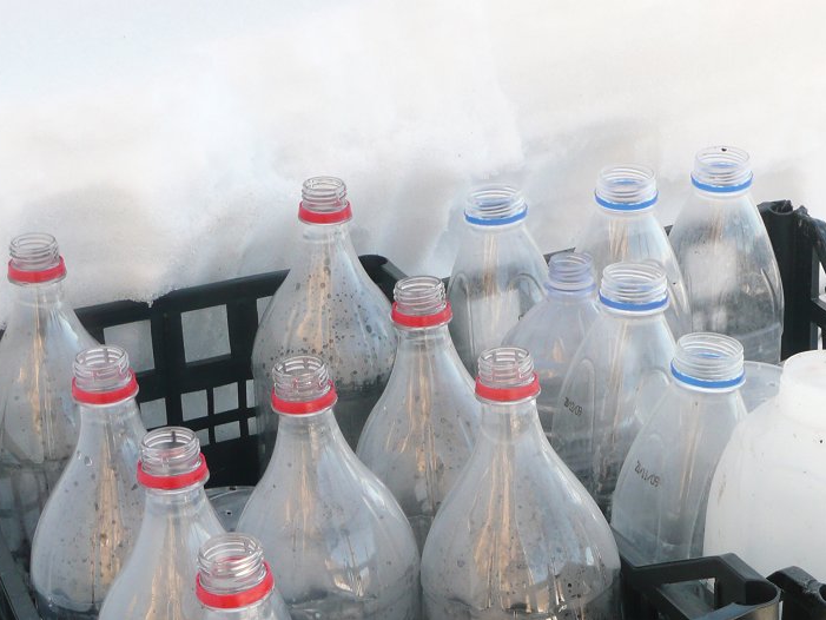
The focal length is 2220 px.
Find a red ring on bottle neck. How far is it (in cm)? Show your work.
Position in the image: (238, 594)
Opposite edges: (197, 599), (275, 586)
Apparent size = sqrt((275 - 197)^2 + (599 - 586)^2) = 79 px
True size ≈ 3.4 cm
Distance from the camera = focal length * true size / apparent size = 2220 * 3.4 / 79 = 95.5 cm
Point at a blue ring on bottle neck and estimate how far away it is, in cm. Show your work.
Position in the image: (708, 382)
Opposite edges: (671, 374), (745, 382)
Apparent size = sqrt((745 - 671)^2 + (382 - 374)^2) = 74 px
True size ≈ 3.8 cm
Distance from the camera = focal length * true size / apparent size = 2220 * 3.8 / 74 = 114.0 cm
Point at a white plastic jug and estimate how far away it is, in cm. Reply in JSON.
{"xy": [819, 474], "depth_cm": 107.3}
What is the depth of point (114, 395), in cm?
109.9
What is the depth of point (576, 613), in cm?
111.5
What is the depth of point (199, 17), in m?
1.44
